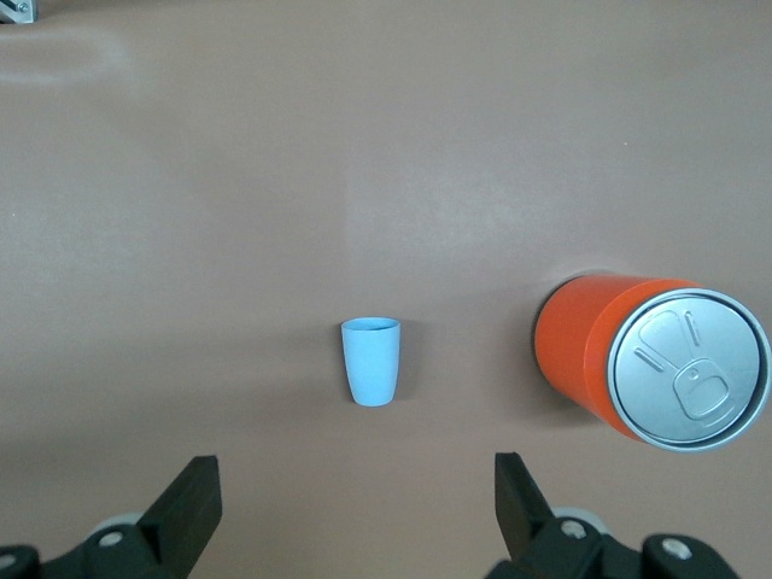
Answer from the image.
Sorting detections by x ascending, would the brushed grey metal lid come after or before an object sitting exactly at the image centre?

after

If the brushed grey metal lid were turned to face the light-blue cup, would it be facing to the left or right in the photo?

left

